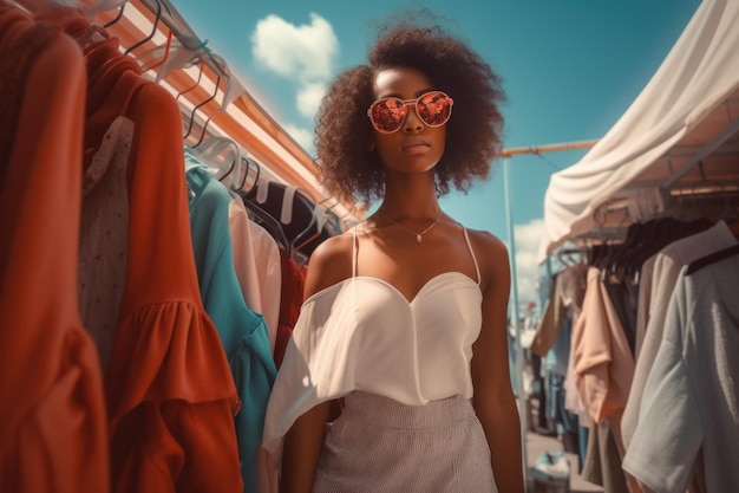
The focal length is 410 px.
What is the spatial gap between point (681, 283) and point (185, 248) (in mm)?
1373

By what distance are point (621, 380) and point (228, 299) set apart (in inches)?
68.6

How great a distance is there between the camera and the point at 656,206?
6.54ft

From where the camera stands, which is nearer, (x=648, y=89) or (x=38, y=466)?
(x=38, y=466)

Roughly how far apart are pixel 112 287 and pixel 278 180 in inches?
50.3

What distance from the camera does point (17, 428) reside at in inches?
11.9

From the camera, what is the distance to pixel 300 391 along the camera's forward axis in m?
0.73

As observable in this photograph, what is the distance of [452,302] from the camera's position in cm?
80

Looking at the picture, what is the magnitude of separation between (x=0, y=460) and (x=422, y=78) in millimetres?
900

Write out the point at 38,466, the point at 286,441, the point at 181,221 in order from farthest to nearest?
the point at 286,441 > the point at 181,221 > the point at 38,466

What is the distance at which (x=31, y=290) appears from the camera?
32 centimetres

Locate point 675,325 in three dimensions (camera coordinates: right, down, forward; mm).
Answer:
(897, 232, 1195)

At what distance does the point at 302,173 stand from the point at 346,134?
0.95m

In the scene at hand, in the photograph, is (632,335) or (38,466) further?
(632,335)

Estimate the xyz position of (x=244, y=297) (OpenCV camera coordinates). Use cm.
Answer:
(-26, 11, 85)

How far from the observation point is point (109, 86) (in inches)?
24.4

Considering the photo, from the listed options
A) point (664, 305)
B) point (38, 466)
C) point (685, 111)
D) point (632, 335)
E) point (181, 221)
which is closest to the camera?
point (38, 466)

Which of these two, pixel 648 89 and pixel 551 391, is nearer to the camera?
pixel 648 89

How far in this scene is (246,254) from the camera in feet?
2.93

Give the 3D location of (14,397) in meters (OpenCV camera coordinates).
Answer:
(-0.26, 0.11, 0.30)

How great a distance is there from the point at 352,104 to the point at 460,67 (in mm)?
289

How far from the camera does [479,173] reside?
113cm

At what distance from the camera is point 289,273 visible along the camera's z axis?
1.20 metres
